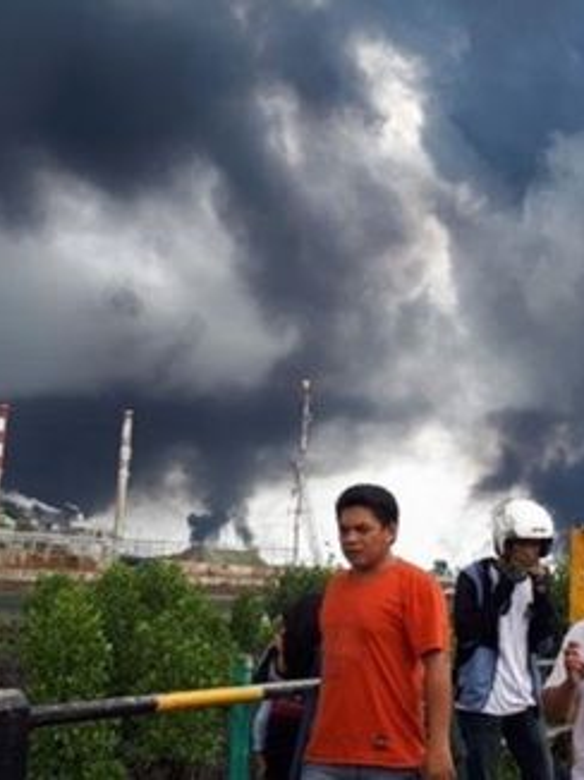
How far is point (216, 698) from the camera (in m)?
5.047
